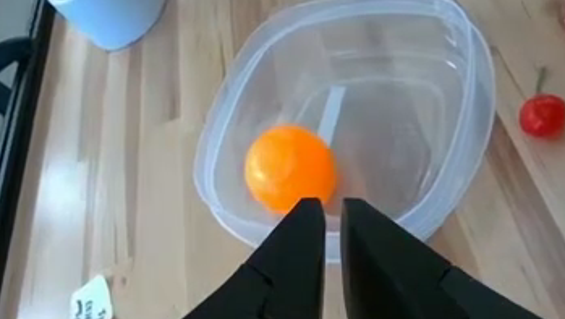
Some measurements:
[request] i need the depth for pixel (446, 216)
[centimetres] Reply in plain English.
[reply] The camera is separated from pixel (446, 216) by 28.0 centimetres.
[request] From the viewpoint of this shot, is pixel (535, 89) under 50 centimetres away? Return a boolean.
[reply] true
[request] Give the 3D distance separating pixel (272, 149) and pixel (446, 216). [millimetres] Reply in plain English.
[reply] Measured in 3D, the distance from pixel (272, 149) to pixel (446, 216) is 103 millimetres.
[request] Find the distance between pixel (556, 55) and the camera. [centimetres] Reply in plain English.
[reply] In camera coordinates, pixel (556, 55) has a depth of 29.5 centimetres.
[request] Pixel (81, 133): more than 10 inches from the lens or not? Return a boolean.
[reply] true
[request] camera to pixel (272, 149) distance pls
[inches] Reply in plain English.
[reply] The range from the camera to pixel (272, 149) is 12.0 inches.
